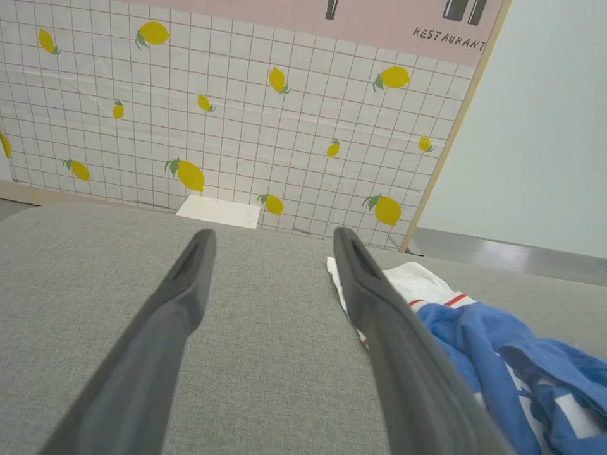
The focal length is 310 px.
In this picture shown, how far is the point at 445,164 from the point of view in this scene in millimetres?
1092

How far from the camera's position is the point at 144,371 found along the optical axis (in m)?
0.059

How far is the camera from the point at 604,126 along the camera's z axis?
3.461 ft

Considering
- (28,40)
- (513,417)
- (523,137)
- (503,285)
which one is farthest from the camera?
(523,137)

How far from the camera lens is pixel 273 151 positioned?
0.844 metres

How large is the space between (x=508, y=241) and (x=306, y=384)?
4.266 ft

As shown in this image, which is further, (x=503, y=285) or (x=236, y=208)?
(x=236, y=208)

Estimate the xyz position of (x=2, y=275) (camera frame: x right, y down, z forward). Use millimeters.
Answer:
(-284, 46, 252)

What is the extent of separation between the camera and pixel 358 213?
0.957 meters

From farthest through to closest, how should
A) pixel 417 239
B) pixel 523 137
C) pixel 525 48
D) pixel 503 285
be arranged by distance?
1. pixel 417 239
2. pixel 523 137
3. pixel 525 48
4. pixel 503 285

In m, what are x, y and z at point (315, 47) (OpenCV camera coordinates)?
(0.028, -0.431, 0.722)

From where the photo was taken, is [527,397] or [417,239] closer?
[527,397]

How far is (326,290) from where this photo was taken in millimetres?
329

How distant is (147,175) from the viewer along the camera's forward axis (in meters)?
0.860

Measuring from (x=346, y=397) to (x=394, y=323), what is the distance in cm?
18.6

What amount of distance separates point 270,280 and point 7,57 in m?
0.947

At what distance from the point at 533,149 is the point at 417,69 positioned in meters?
0.589

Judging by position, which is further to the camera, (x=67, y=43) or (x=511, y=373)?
(x=67, y=43)

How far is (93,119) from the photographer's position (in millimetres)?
766

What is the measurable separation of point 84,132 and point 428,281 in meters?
0.924

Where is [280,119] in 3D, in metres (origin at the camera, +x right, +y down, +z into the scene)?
(-0.061, -0.287, 0.800)

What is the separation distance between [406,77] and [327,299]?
67.2 cm

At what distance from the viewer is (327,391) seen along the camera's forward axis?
0.755 ft
